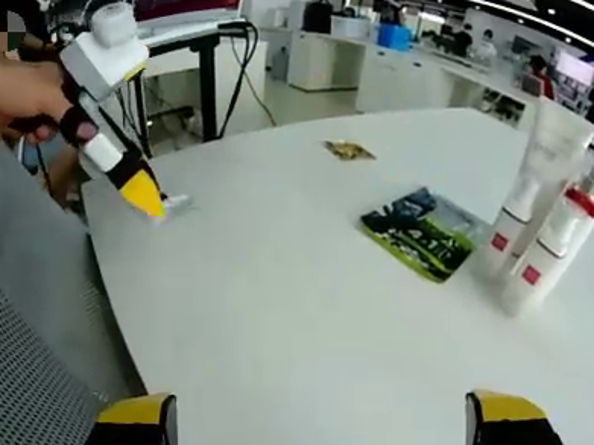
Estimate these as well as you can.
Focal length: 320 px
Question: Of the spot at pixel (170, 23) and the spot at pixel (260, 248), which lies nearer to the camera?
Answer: the spot at pixel (260, 248)

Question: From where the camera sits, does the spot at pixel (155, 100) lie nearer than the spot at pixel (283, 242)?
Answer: no

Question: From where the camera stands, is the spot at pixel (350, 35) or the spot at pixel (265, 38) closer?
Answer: the spot at pixel (350, 35)

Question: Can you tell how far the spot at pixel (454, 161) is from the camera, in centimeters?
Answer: 53 cm

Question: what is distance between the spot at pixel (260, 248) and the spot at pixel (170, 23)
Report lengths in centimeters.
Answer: 46 cm

